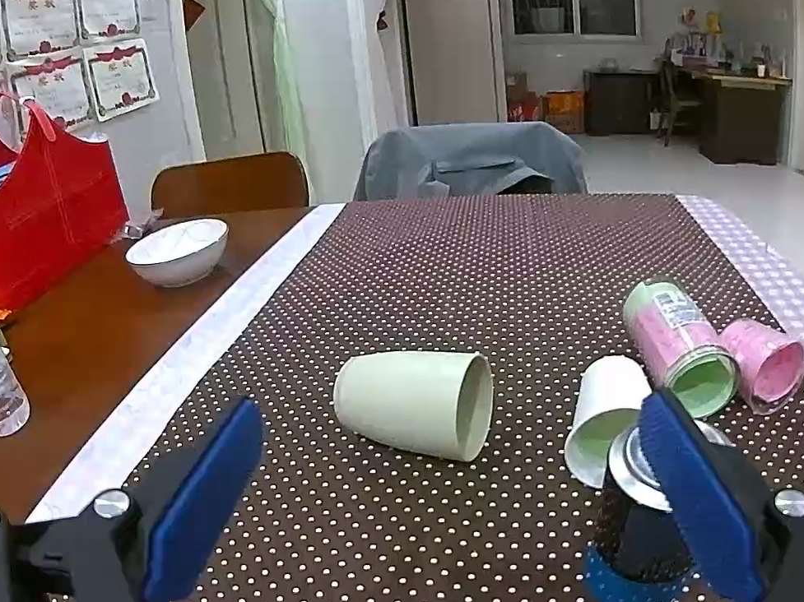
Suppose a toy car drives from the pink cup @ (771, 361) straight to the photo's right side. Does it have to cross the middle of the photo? No.
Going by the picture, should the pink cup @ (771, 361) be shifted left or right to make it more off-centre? Right.
